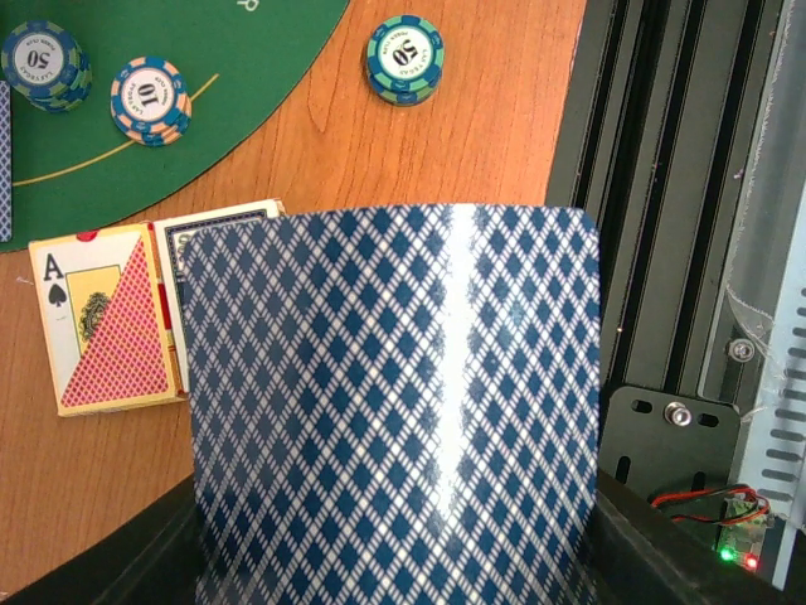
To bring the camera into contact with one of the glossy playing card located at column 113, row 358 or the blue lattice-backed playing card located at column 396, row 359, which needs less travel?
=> the blue lattice-backed playing card
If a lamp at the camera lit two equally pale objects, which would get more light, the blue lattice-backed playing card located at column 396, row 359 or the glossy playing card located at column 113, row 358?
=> the blue lattice-backed playing card
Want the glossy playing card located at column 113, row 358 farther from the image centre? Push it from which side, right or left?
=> right
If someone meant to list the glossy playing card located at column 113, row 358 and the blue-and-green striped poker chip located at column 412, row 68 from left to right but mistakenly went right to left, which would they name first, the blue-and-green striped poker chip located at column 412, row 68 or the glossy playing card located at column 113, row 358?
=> the blue-and-green striped poker chip
